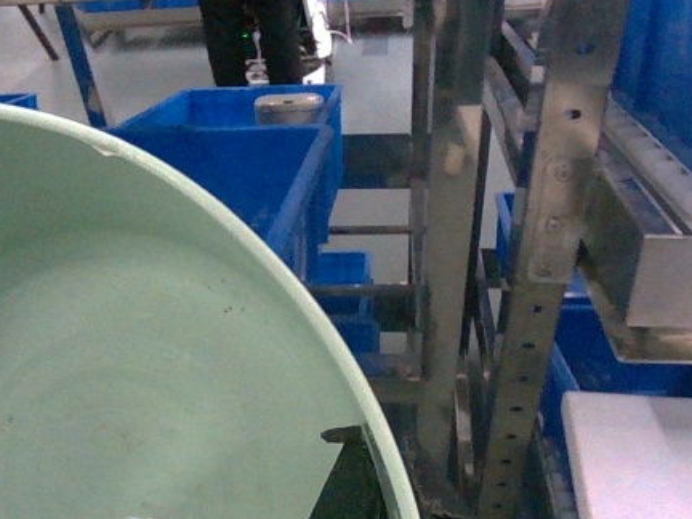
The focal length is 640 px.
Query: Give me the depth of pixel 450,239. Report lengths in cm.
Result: That's 57.2 centimeters.
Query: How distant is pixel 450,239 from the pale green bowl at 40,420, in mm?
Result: Roughly 484 millimeters.
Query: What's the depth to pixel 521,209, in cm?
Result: It's roughly 58.4 centimeters from the lens.
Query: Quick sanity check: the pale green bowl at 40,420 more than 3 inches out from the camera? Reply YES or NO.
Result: YES
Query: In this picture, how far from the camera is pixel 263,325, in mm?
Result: Around 99 millimeters.
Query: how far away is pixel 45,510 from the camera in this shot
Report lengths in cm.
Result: That's 11.2 centimeters.
